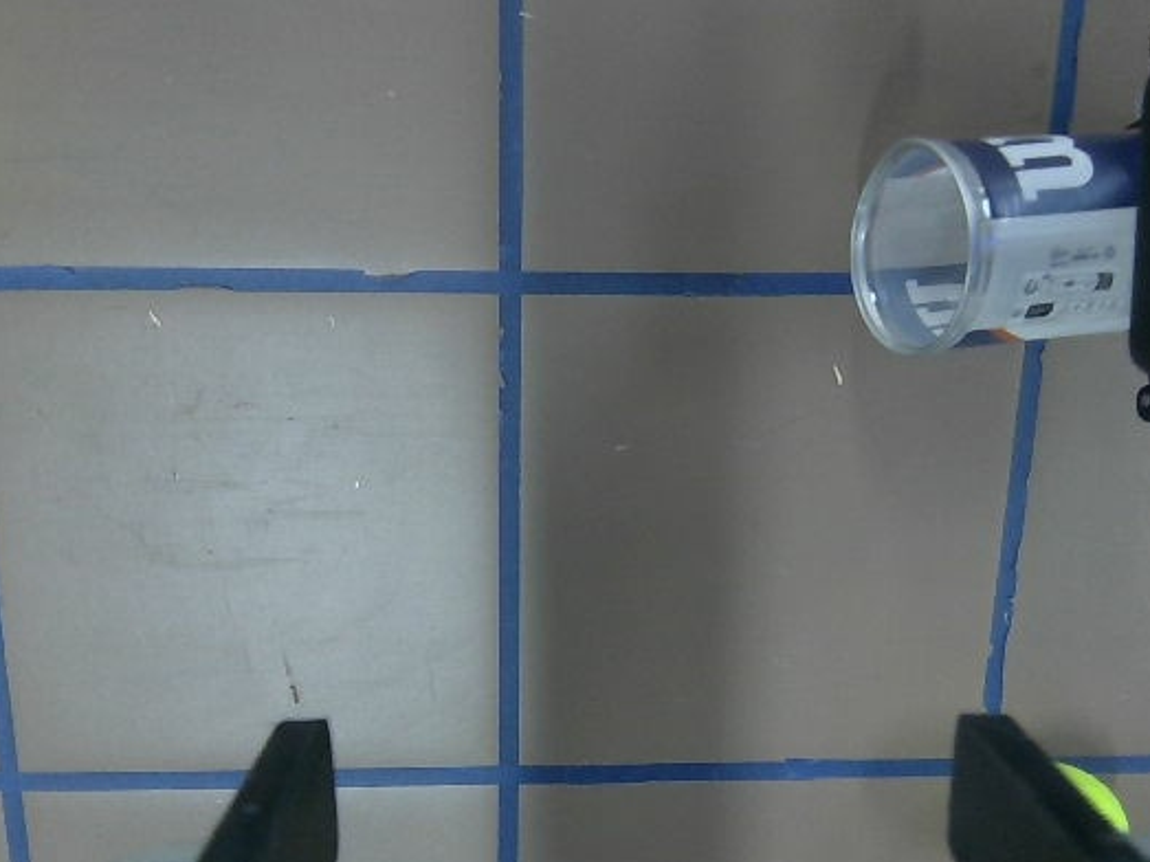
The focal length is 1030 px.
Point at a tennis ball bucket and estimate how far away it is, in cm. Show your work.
Position in the image: (986, 238)
Edges: (993, 139), (1000, 336)
Size in the image = √((1000 - 993)² + (336 - 139)²) = 197 px
True size ≈ 6.8 cm
Depth = focal length × true size / size in the image = 1030 × 6.8 / 197 = 35.6 cm
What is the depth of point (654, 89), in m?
0.440
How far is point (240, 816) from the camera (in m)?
0.116
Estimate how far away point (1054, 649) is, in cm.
50.9
